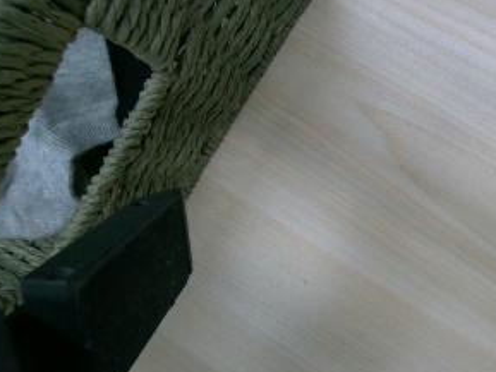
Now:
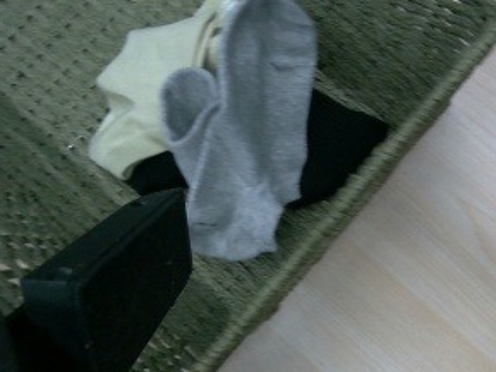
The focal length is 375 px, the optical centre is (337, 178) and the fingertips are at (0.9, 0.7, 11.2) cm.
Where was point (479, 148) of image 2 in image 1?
[379, 26]
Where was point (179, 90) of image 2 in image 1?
out of view
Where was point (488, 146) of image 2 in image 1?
[392, 21]
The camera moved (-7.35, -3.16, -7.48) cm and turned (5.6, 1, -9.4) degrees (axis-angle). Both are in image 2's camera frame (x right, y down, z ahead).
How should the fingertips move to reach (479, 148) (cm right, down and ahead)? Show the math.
In image 1: (379, 26)
Lens distortion: small
Corrected for the turn = (379, 26) rotated by (-5.6, -1, 9.4) degrees = (392, 75)
Shift in x = 392 - 479 = -87 px
Pixels from centre = 392 - 337 = 55 px
Depth = (focal length * move right - pixels from centre * move ahead) / shift = (375 * (-7.35) - 55 * (-7.48)) / (-87) = (-2756.25 - (-411.4)) / (-87) = -2344.85 / (-87) = 27.0 cm
Right of the camera = (x - centre x) * depth / focal length = (479 - 337) * 27.0 / 375 = 10.2 cm
Down from the camera = (y - centre y) * depth / focal length = (148 - 178) * 27.0 / 375 = -2.2 cm
From the fingertips = (right, down, depth) - fingertips = (10.2, -2.2, 27.0) - (0.9, 0.7, 11.2) = (9.3, -2.9, 15.8) cm
Would the fingertips close on that exact spot? no
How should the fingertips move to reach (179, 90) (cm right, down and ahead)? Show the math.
In image 1: out of view, so can't triangulate
Depth by eye ~ 20.6 cm
Right of the camera = (x - centre x) * depth / focal length = (179 - 337) * 20.6 / 375 = -8.7 cm
Down from the camera = (y - centre y) * depth / focal length = (90 - 178) * 20.6 / 375 = -4.8 cm
From the fingertips = (right, down, depth) - fingertips = (-8.7, -4.8, 20.6) - (0.9, 0.7, 11.2) = (-9.6, -5.5, 9.4) cm
Would the fingertips close on that exact spot? no
